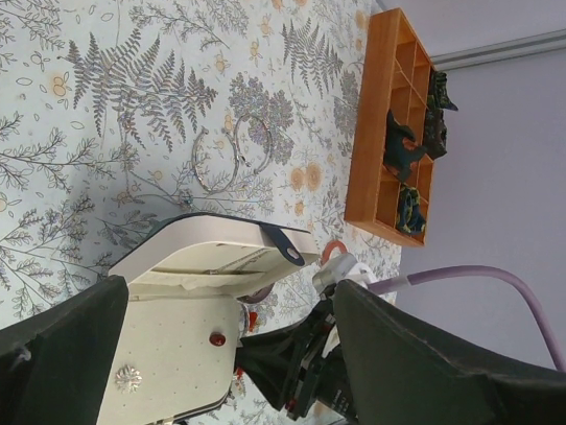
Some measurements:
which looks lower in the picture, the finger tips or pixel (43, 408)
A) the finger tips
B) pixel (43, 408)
B)
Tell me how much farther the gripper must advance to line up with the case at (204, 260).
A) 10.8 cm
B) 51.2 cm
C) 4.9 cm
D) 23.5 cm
A)
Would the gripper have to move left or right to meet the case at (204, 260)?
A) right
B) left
B)
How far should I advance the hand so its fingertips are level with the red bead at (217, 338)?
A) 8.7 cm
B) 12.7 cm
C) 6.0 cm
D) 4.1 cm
A)
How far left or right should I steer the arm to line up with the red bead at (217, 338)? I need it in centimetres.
left: 1.2 cm
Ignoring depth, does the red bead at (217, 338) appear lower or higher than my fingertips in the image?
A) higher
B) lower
B)
